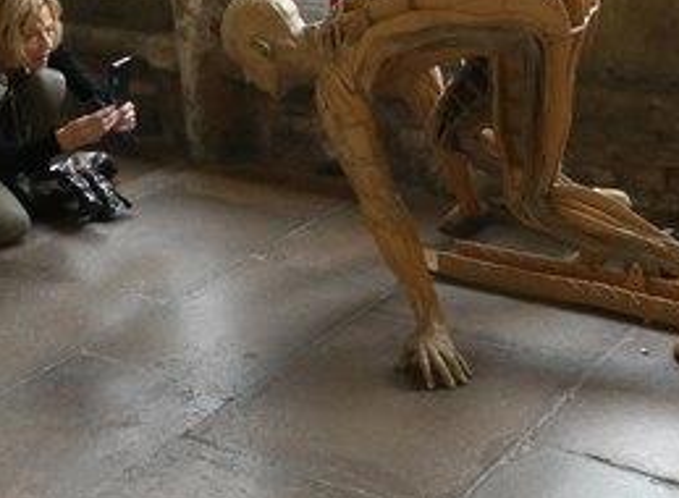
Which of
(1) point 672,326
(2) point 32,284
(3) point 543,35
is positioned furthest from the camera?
(2) point 32,284

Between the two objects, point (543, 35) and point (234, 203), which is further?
point (234, 203)

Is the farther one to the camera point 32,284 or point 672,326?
point 32,284

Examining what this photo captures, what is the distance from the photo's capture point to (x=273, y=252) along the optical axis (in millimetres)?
4676

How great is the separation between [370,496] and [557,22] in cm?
131

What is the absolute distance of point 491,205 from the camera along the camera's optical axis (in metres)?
4.92

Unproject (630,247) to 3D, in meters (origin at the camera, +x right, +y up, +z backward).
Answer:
(0.86, 0.00, -3.55)

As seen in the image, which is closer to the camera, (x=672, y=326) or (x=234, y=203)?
(x=672, y=326)

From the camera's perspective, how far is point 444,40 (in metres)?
3.30

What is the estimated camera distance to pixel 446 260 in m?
4.35

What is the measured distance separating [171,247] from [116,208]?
1.57ft

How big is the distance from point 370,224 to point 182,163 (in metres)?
2.38

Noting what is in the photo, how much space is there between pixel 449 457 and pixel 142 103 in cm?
332

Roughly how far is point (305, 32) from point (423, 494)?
4.53 feet

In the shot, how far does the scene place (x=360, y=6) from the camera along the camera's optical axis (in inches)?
133

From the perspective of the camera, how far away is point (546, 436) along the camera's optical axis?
3301 millimetres

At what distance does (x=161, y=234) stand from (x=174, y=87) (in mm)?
1151

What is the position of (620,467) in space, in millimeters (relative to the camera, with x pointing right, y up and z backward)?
(728, -566, -3135)

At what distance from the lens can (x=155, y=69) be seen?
19.2ft

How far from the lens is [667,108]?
440 centimetres

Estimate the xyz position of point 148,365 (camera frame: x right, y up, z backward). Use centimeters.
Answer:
(-60, -36, -386)

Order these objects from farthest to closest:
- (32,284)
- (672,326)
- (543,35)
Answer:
(32,284)
(672,326)
(543,35)

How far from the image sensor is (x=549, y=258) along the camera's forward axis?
428cm
